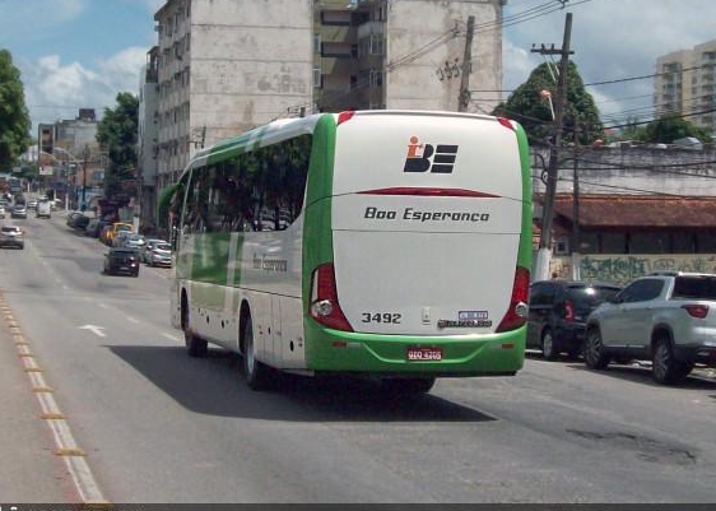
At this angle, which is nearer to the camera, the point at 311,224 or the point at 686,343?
the point at 311,224

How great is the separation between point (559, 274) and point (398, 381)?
32.6 m

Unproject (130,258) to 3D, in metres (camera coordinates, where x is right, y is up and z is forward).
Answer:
(-11.50, -0.13, 58.95)

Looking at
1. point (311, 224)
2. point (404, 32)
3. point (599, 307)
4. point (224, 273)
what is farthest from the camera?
point (404, 32)

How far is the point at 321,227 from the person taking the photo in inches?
514

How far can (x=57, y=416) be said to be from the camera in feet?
42.8

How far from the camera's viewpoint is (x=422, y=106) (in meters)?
78.8

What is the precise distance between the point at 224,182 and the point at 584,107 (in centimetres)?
5805

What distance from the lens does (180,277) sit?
70.2ft

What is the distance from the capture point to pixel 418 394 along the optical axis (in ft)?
52.3

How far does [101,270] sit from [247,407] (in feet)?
166

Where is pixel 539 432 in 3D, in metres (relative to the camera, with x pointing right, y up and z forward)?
(2.00, -1.95, 12.84)

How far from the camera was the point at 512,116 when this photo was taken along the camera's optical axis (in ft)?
231

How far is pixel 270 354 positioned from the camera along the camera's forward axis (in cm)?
1462

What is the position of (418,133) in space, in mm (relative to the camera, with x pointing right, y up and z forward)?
(685, 1385, 13192)

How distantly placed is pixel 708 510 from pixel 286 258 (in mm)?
6440

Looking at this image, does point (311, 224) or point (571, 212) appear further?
point (571, 212)

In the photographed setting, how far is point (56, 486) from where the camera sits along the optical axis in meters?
9.41

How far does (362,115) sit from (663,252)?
4066 cm

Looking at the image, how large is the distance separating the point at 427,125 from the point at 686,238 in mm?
41039

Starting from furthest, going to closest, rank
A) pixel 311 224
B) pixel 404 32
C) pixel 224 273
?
pixel 404 32 > pixel 224 273 > pixel 311 224

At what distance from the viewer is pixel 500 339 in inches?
529

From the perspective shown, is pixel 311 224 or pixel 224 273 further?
pixel 224 273
